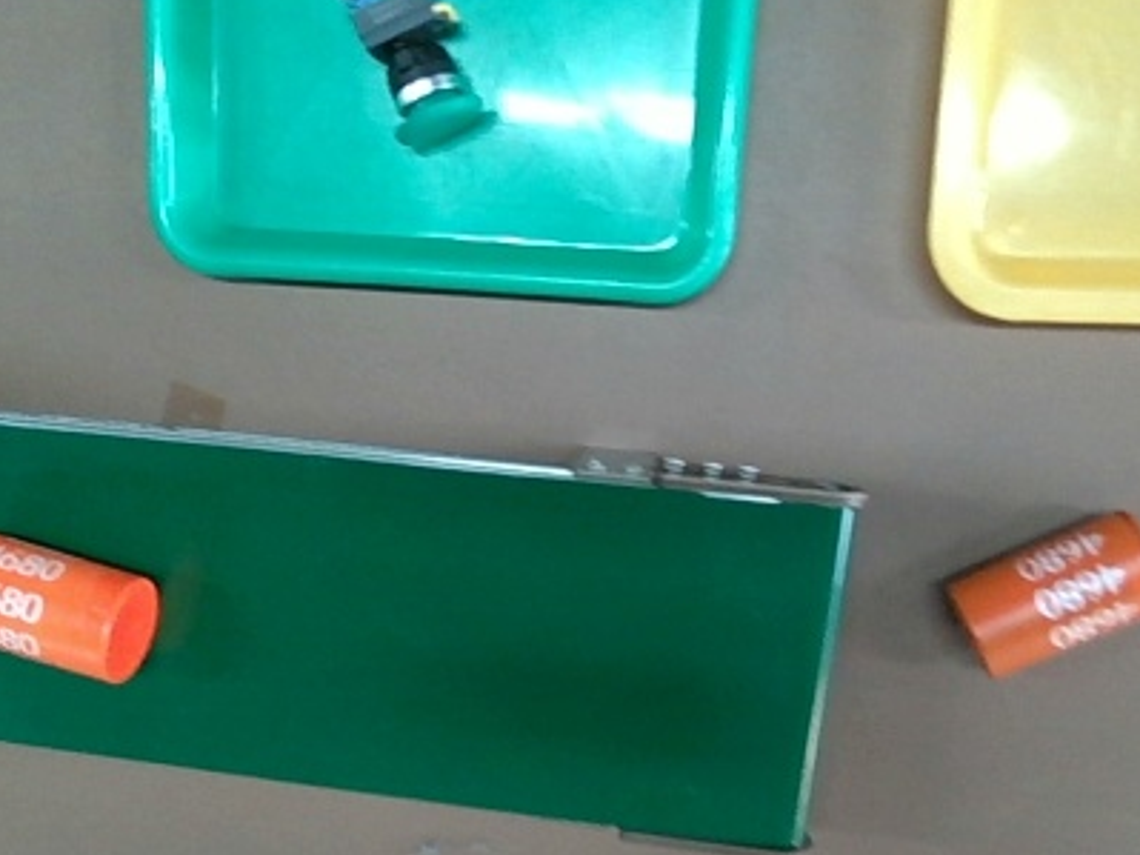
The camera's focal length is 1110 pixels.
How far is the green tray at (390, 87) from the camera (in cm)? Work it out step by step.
Actual size: about 25.2 cm
Opposite edges: (150, 87), (747, 87)
Size in pixels = 747 - 150 = 597 px
Depth = focal length * actual size / size in pixels = 1110 * 25.2 / 597 = 46.9 cm
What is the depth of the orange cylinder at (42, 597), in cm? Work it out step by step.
Actual size: about 4.4 cm
Opposite edges: (25, 655), (56, 554)
Size in pixels = sqrt((56 - 25)^2 + (655 - 554)^2) = 106 px
Depth = focal length * actual size / size in pixels = 1110 * 4.4 / 106 = 46.1 cm
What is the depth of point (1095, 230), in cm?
45.3
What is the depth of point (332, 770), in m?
0.488
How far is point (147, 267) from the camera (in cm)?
51.5
